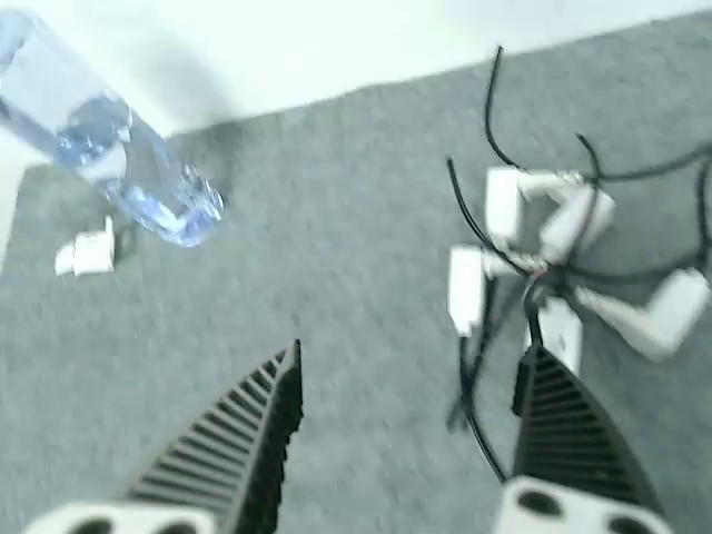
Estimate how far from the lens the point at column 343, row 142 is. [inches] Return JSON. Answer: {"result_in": 17.1}
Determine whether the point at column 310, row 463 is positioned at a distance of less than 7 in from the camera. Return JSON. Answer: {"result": false}
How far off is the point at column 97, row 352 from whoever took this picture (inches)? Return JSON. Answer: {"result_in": 16.5}
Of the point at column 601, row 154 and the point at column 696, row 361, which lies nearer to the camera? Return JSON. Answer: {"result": "point at column 696, row 361"}
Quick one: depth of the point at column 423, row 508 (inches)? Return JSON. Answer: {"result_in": 12.4}
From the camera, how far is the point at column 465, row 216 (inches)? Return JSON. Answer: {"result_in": 13.7}
